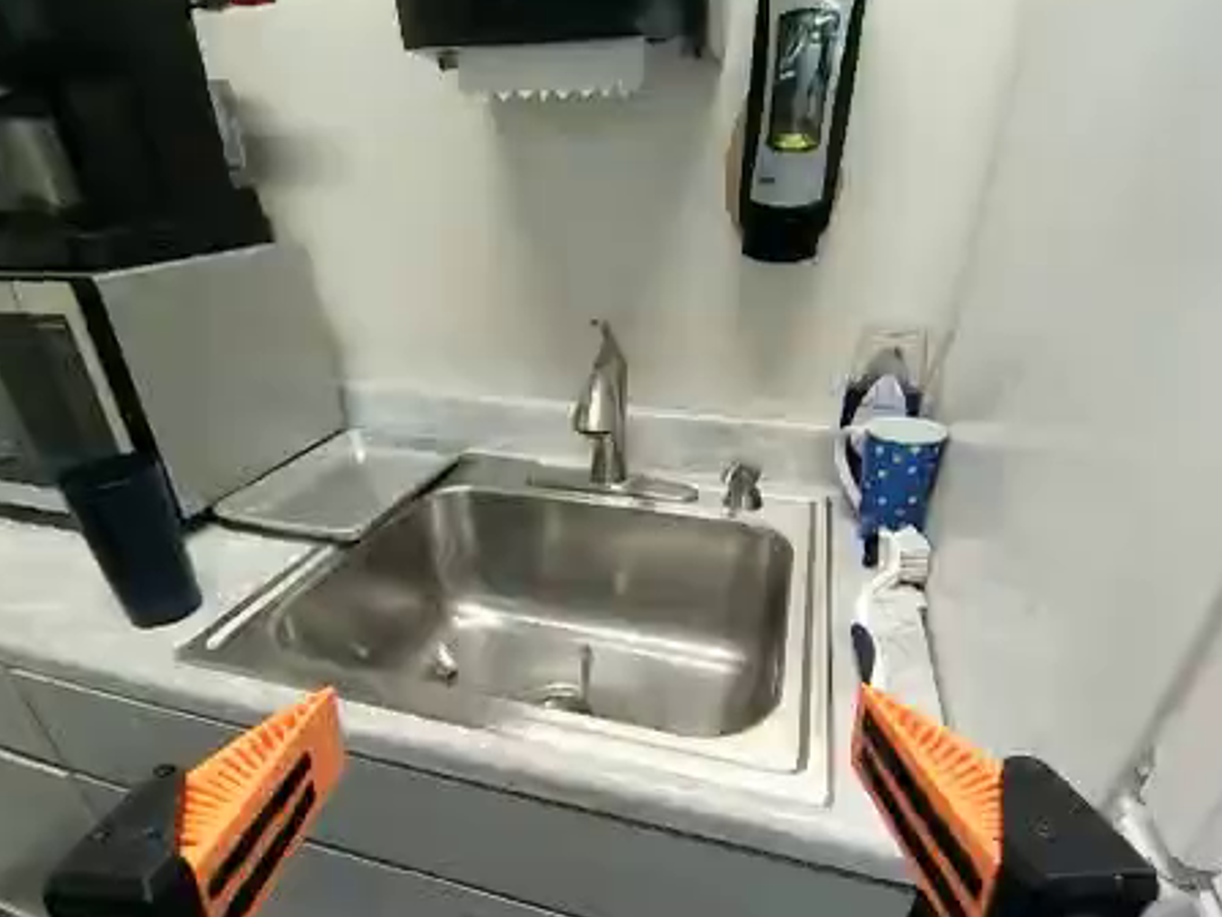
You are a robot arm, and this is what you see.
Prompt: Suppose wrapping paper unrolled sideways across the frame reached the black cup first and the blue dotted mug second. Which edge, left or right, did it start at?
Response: left

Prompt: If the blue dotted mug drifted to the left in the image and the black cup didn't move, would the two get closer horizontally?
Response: yes

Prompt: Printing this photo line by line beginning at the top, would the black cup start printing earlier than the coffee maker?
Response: no

